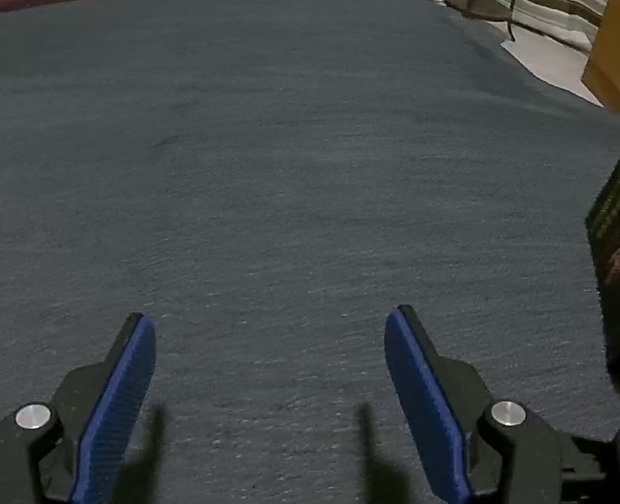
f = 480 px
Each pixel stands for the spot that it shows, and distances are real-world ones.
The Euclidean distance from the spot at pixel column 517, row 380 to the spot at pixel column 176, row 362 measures 0.12 m.
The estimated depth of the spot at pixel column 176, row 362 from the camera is 0.15 m.
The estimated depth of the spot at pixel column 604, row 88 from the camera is 1.37 m.
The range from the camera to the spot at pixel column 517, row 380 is 0.16 m.
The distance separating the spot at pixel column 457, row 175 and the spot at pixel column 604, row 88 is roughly 1.59 m.
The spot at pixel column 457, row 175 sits 0.23 m from the camera.
